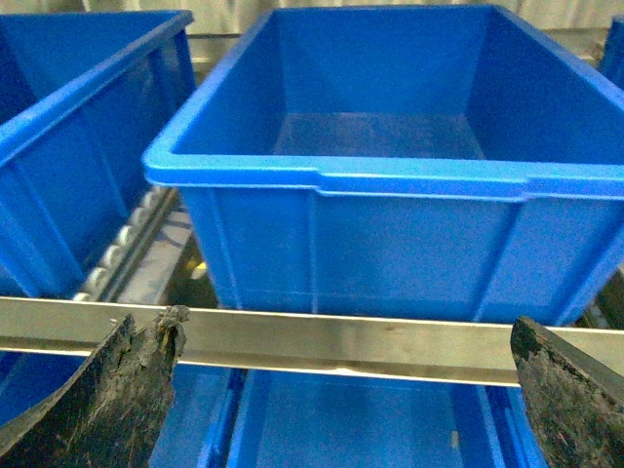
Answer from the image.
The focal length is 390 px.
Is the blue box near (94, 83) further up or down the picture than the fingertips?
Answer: up
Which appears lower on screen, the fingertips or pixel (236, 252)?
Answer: the fingertips
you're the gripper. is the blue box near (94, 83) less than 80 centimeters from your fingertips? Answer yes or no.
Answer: yes
